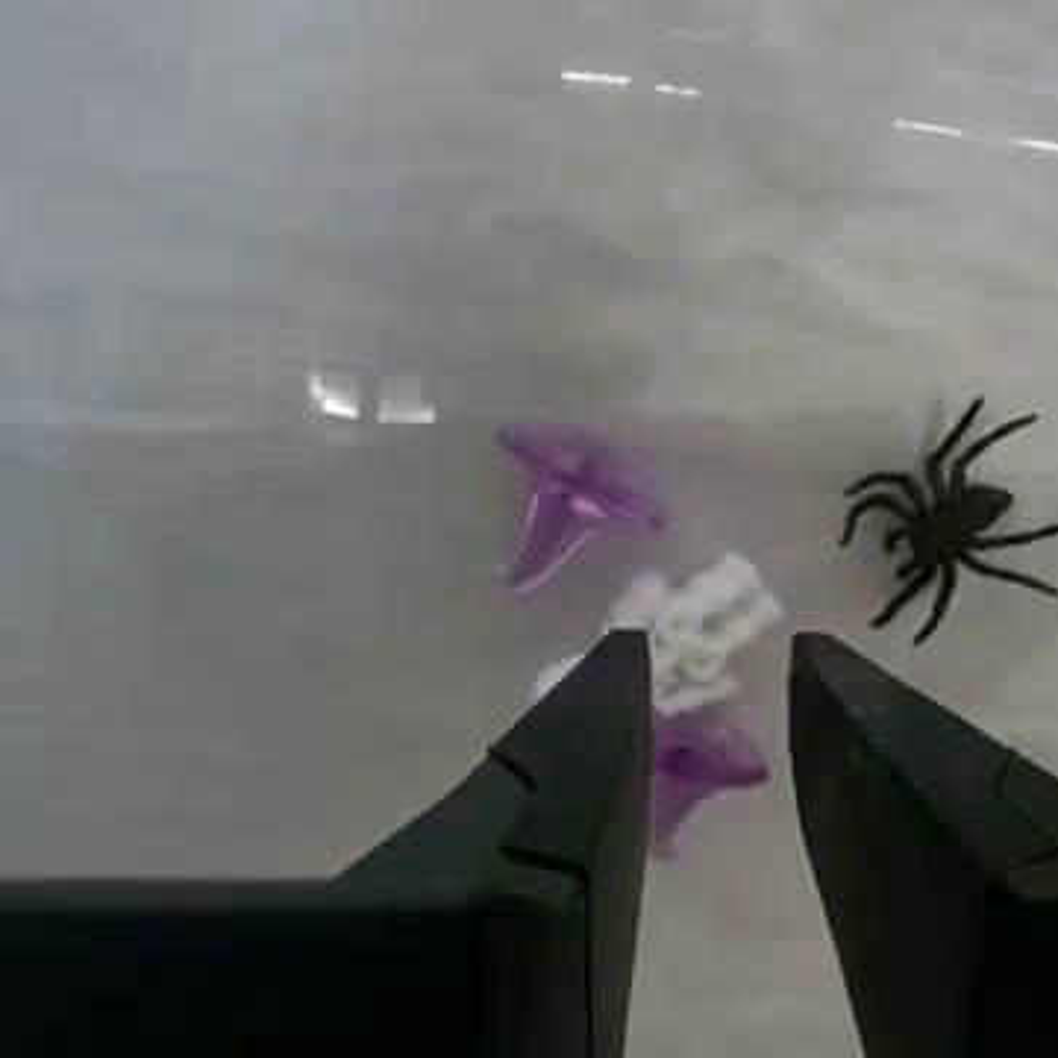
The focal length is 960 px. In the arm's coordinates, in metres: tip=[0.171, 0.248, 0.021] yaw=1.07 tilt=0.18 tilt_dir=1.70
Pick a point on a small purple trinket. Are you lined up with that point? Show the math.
Small purple trinket: pixel (592, 495)
Where the gripper would land: (703, 620)
Offset right in the image ≈ -0.015 m
Offset up in the image ≈ 0.017 m
Image right, in the arm's axes = (cos(yaw), sin(yaw)) = (cos(1.07), sin(1.07)) = (0.480, 0.877)
Image up, in the arm's axes = (-sin(yaw), cos(yaw)) = (-0.877, 0.480)
Move = offset right × image right + offset up × image up = -0.015 × (0.480, 0.877) + 0.017 × (-0.877, 0.480) = (-0.022, -0.005) m
New position = tip + move = (0.171, 0.248) + (-0.022, -0.005) = (0.149, 0.243) m
Distance to move = √((-0.022)² + (-0.005)²) = 0.023 m
Lined up (within 0.02 m)? 0.023 ≥ 0.02, so no
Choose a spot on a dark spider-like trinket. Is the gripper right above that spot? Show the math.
Dark spider-like trinket: pixel (944, 515)
Where the gripper would land: (703, 620)
Offset right in the image ≈ 0.034 m
Offset up in the image ≈ 0.012 m
Image right, in the arm's axes = (cos(yaw), sin(yaw)) = (cos(1.07), sin(1.07)) = (0.480, 0.877)
Image up, in the arm's axes = (-sin(yaw), cos(yaw)) = (-0.877, 0.480)
Move = offset right × image right + offset up × image up = 0.034 × (0.480, 0.877) + 0.012 × (-0.877, 0.480) = (0.006, 0.036) m
New position = tip + move = (0.171, 0.248) + (0.006, 0.036) = (0.177, 0.284) m
Distance to move = √(0.006² + 0.036²) = 0.036 m
Lined up (within 0.02 m)? 0.036 ≥ 0.02, so no
